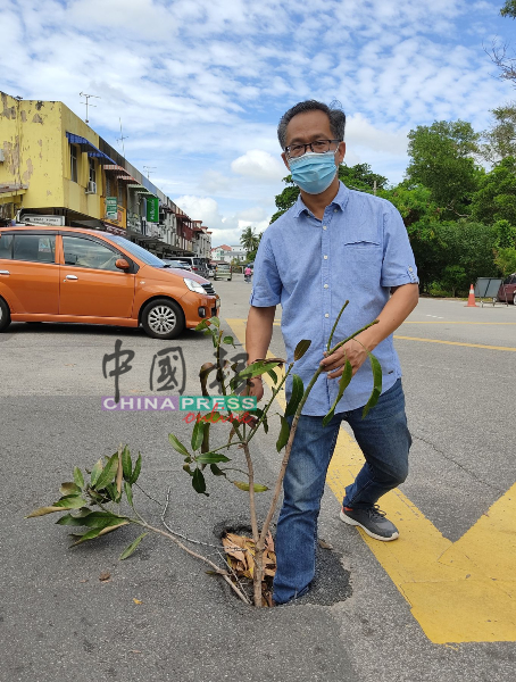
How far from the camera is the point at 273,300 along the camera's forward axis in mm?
2416

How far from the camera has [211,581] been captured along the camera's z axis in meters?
2.36

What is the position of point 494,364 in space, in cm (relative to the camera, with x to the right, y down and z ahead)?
(299, 29, 763)

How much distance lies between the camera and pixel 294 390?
1.94 m

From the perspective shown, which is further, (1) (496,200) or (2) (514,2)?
(1) (496,200)

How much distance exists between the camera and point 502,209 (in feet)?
118

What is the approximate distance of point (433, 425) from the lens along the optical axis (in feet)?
15.5

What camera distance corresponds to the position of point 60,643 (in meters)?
1.97

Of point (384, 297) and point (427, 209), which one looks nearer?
point (384, 297)

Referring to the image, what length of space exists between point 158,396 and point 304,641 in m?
3.69

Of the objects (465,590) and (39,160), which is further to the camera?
(39,160)

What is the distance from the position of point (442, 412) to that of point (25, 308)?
6389 millimetres

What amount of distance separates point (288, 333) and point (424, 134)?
2296 inches

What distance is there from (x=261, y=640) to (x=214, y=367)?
903 mm

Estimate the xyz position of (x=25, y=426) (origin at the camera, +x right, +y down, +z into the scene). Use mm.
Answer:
(-1671, 617, 4352)

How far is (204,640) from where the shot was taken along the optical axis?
1986mm

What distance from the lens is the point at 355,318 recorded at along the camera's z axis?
7.16 ft

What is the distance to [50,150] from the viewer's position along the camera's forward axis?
2389 cm

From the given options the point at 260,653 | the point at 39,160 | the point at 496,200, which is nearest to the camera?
the point at 260,653

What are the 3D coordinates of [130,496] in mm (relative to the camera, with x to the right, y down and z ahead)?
(-524, 635, 2479)

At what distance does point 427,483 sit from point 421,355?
16.2 ft

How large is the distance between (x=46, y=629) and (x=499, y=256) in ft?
111

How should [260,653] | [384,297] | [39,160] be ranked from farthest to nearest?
[39,160] > [384,297] > [260,653]
